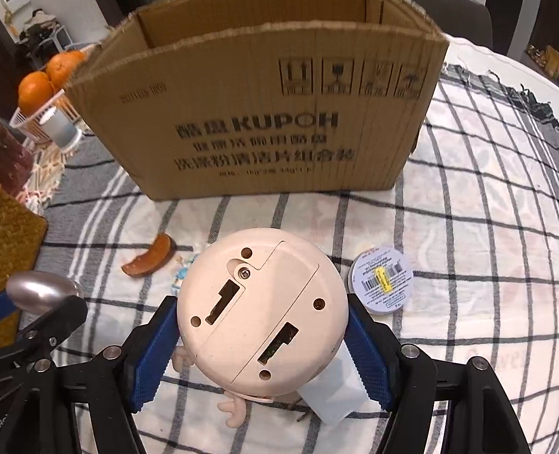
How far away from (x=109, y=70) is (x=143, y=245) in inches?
6.40

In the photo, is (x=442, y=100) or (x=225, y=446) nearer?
(x=225, y=446)

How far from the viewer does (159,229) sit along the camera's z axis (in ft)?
0.75

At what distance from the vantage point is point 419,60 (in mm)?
103

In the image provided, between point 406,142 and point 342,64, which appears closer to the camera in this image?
point 342,64

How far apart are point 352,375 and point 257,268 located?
10.9cm

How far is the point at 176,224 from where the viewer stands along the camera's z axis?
23.0 centimetres

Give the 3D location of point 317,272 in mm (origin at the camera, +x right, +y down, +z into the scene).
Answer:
(14, 17, 98)

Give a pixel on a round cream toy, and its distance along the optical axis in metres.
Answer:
(259, 311), 0.093 metres

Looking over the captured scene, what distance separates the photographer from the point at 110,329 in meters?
0.19

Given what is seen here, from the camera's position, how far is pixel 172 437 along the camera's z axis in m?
0.15

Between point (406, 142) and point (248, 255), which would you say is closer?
point (248, 255)

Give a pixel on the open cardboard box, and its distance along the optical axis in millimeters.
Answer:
(267,127), 156 millimeters

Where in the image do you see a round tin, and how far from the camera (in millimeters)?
[381,279], 175 millimeters

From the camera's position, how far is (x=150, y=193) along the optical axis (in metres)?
0.22

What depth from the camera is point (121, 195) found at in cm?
25.2

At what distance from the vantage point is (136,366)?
65 mm

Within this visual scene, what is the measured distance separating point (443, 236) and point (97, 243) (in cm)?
33.6

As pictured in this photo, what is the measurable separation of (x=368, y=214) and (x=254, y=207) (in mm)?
99

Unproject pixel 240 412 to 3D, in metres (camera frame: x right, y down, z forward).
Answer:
(-0.025, 0.133, 0.154)
